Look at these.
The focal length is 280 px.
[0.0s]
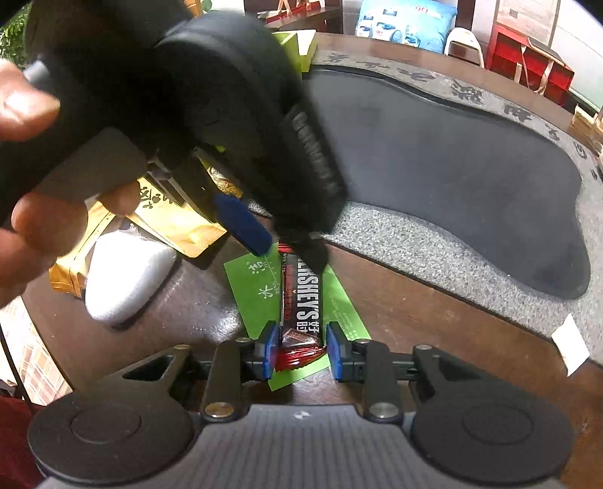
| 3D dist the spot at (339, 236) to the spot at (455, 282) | 9.6 cm |
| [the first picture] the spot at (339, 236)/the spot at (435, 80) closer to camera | The spot at (339, 236) |
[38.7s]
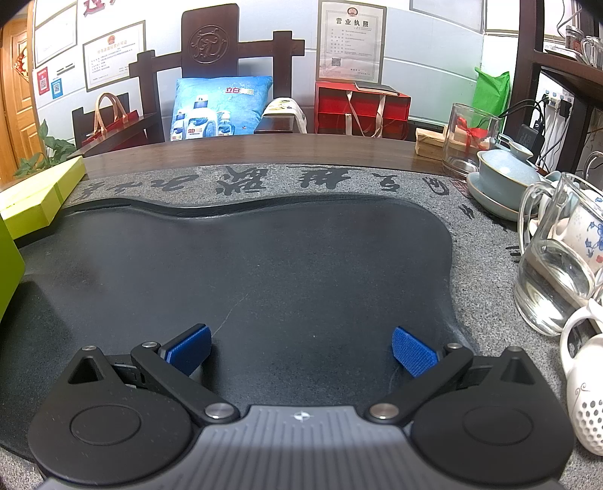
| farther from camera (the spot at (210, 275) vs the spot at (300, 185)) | The spot at (300, 185) |
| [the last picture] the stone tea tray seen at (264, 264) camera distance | 19.8 cm |
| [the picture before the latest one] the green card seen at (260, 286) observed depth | 19.8 cm |
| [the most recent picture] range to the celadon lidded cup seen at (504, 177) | 21.7 cm |
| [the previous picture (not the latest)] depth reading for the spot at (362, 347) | 10.2 cm |
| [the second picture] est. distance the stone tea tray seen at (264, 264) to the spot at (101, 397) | 15.3 cm |
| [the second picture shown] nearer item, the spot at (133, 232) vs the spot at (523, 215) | The spot at (523, 215) |
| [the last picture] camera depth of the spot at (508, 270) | 19.2 cm |
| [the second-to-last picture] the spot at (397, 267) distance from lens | 19.8 cm |
